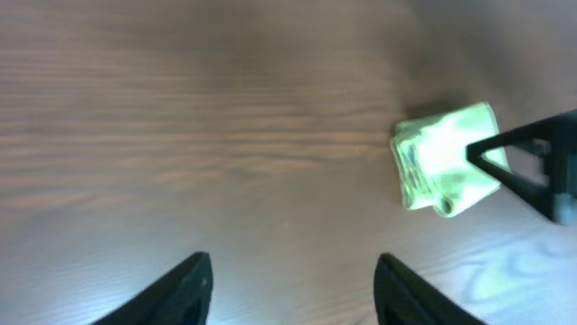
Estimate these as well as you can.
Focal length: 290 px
- In the actual world, pixel column 274, row 306 is how far from pixel column 506, row 224?
a: 0.371 m b: 0.221 m
- a: 0.371 m
- I want to know how far pixel column 41, row 260 is from pixel column 82, row 52.
a: 0.174 m b: 0.308 m
- a: 0.174 m
- How much distance lies between pixel column 162, row 74 and pixel column 104, row 215, point to point?
a: 0.135 m b: 0.227 m c: 0.383 m
- a: 0.135 m
- Of pixel column 23, row 150 and pixel column 506, row 224, which one is farther from the camera?
a: pixel column 506, row 224 b: pixel column 23, row 150
- a: pixel column 506, row 224
